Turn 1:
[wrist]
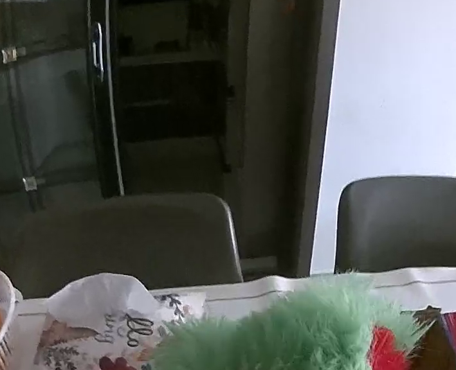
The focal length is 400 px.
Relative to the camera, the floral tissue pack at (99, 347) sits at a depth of 1.2 ft.
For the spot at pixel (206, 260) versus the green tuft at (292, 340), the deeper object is the spot at pixel (206, 260).
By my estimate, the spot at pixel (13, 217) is 4.9 ft from the camera.
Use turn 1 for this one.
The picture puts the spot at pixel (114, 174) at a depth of 4.7 ft.
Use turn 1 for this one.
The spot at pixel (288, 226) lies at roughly 5.4 ft from the camera.
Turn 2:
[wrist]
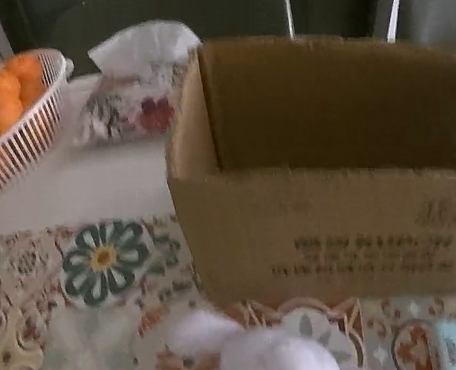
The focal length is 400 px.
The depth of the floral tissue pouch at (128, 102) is 1.4 ft.
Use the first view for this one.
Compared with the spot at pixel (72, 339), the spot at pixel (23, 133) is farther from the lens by 3.2 ft.
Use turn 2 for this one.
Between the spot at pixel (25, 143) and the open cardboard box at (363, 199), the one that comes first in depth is the open cardboard box at (363, 199).
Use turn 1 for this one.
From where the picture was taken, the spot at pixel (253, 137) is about 5.2 ft away.
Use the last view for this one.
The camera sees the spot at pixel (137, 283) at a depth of 1.1 ft.
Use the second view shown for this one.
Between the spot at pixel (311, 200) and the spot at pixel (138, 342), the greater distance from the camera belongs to the spot at pixel (138, 342).
